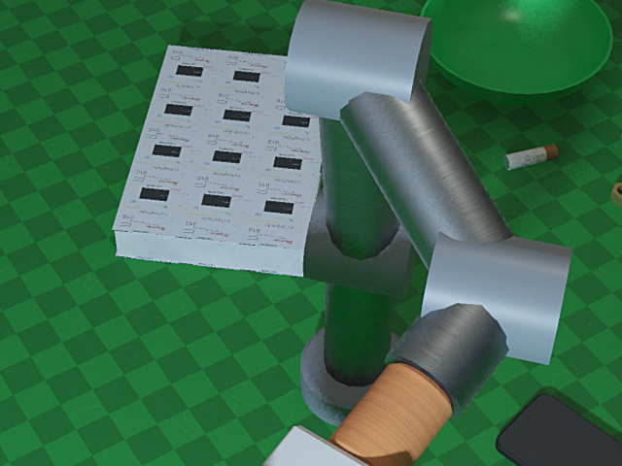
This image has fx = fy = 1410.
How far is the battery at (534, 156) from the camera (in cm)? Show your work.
Real size ≈ 5.2 cm
Edge pixels: (505, 163), (557, 151)
Size in the image = √((557 − 505)² + (163 − 151)²) = 53 px
Depth = focal length × real size / size in the image = 1410 × 5.2 / 53 = 138.3 cm
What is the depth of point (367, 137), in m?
0.801
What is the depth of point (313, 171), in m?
1.261
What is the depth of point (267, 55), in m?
1.366
